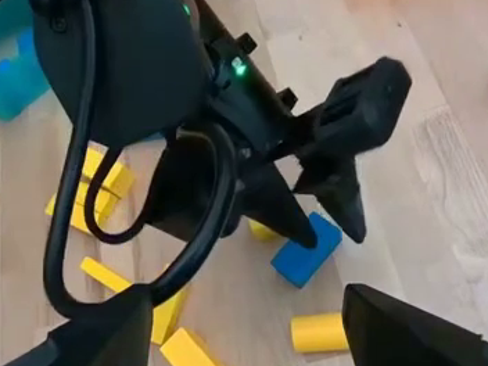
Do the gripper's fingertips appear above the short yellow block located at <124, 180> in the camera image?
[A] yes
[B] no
[B]

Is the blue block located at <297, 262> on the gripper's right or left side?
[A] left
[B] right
[B]

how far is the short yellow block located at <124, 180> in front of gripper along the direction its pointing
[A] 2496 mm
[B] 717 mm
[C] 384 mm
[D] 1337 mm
[C]

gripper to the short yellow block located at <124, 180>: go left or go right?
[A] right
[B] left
[B]

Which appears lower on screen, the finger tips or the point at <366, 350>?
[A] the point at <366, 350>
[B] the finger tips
[A]

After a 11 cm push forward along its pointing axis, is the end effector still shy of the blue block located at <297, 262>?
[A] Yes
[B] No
[A]

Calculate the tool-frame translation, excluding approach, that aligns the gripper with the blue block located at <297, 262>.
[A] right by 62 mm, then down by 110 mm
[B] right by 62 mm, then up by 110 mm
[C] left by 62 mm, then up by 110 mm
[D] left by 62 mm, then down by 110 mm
[A]

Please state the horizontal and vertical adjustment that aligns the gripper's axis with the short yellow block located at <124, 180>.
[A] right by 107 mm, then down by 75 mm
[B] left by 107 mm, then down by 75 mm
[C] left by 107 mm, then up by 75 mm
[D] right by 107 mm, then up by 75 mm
[B]

